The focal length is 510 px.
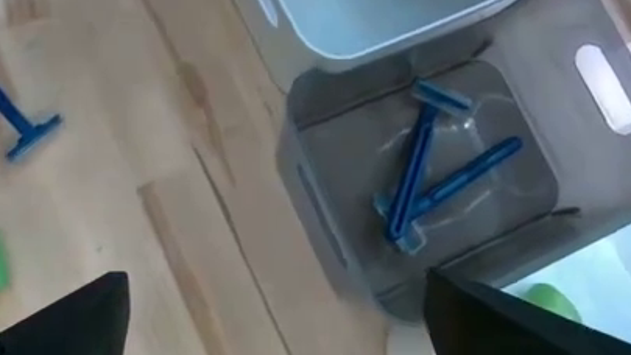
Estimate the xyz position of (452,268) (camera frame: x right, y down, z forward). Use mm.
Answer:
(86, 59, 338)

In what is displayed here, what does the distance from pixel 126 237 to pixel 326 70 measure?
151mm

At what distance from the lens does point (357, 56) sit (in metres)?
0.27

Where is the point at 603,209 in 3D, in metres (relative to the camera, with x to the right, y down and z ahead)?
(0.173, 0.020, 0.334)

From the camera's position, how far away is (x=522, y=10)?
337 millimetres

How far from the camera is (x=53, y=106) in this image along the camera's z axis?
0.30 m

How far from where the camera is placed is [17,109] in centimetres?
29.4

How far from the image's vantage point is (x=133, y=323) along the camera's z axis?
0.28m

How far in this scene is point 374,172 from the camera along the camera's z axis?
0.34 metres

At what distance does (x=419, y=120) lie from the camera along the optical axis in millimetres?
354

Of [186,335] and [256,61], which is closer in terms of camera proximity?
[186,335]

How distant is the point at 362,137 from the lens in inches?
13.58

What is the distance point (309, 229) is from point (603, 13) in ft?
0.67

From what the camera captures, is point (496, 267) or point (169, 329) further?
point (496, 267)

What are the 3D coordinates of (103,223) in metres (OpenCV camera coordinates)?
(-0.128, 0.027, 0.292)

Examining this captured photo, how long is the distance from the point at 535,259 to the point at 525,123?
0.12 metres

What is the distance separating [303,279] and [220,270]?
0.05 m

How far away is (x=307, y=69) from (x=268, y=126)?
8.1 centimetres

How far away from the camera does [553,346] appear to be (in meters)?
0.08

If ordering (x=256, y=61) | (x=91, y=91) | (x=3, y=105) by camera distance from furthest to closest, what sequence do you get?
(x=256, y=61)
(x=91, y=91)
(x=3, y=105)

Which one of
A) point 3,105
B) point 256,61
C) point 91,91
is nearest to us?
point 3,105

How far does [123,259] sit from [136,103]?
9.9cm
